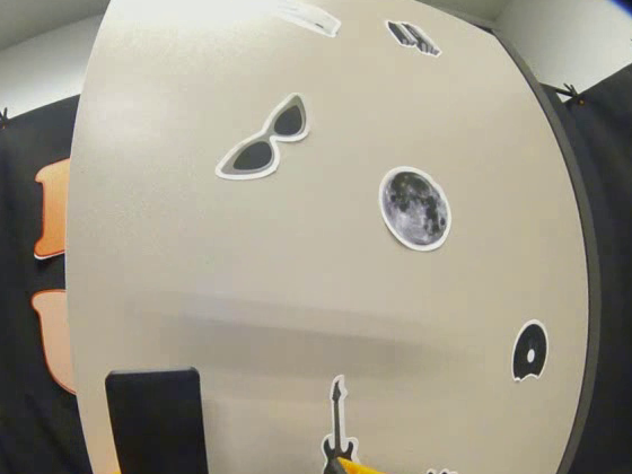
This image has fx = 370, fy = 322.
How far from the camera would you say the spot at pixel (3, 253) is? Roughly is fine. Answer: 697 mm.
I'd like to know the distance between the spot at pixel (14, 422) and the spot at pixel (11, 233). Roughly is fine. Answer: 573 mm.
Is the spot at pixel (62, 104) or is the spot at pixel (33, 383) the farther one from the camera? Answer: The spot at pixel (62, 104).
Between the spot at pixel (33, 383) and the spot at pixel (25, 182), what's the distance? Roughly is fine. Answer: 605 mm.
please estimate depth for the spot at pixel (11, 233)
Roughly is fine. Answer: 714 mm.
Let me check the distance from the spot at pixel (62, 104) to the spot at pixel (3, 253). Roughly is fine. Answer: 508 mm.
